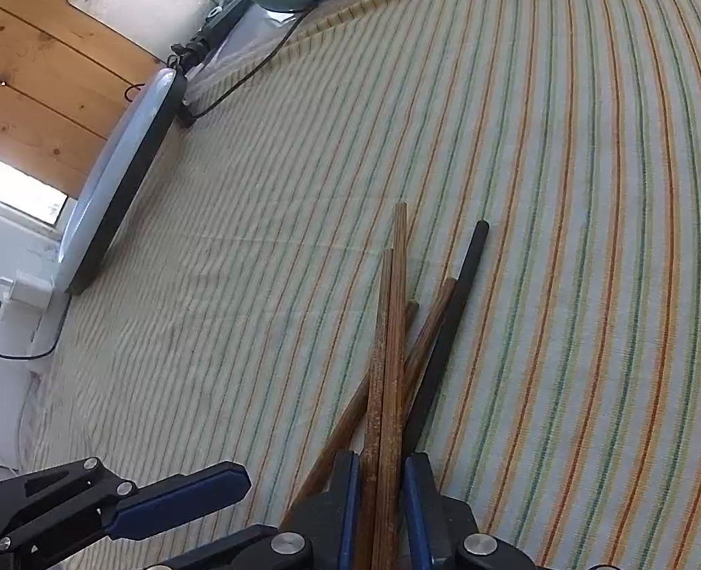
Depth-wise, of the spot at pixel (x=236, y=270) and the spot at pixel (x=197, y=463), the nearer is the spot at pixel (x=197, y=463).
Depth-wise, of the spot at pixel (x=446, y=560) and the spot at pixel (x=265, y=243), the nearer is the spot at pixel (x=446, y=560).
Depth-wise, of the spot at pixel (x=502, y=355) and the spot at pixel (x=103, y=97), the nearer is the spot at pixel (x=502, y=355).
